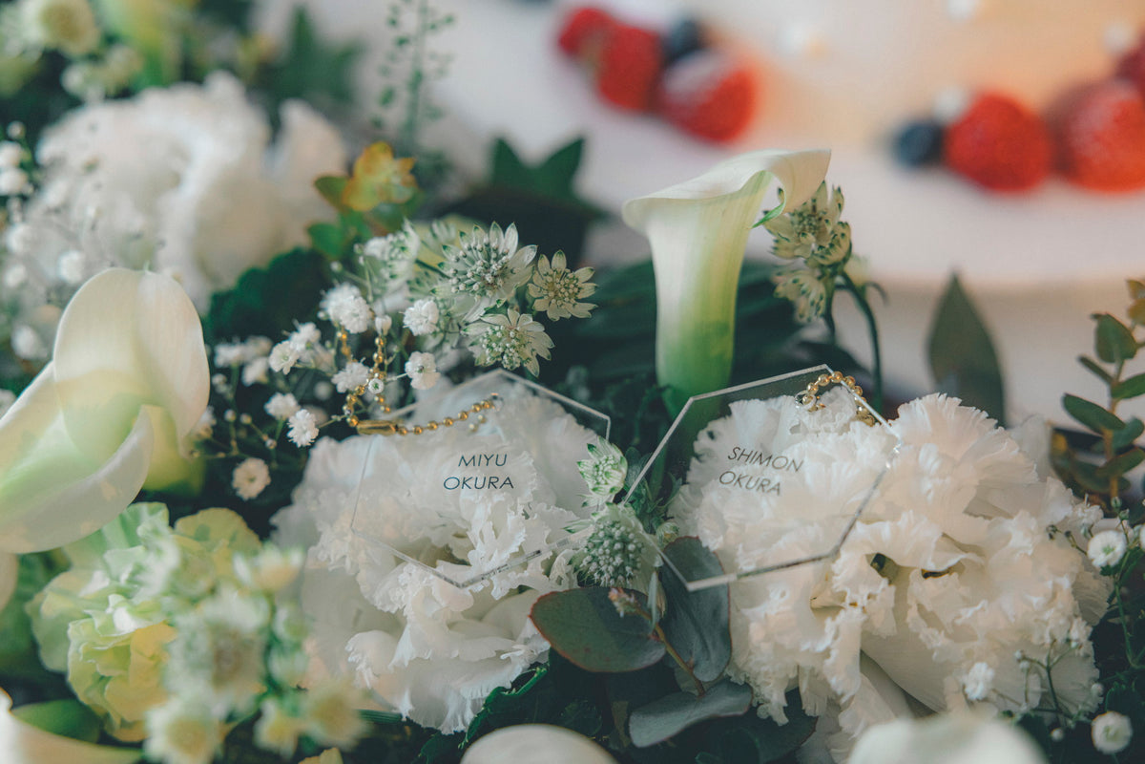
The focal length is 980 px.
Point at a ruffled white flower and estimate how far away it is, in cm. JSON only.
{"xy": [895, 559], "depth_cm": 17.3}
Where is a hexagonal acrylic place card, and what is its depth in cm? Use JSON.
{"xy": [768, 473], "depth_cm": 18.1}
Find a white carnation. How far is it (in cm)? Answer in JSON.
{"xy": [440, 529], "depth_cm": 19.6}
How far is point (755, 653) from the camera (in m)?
0.172
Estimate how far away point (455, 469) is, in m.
0.196
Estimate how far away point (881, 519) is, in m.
0.176
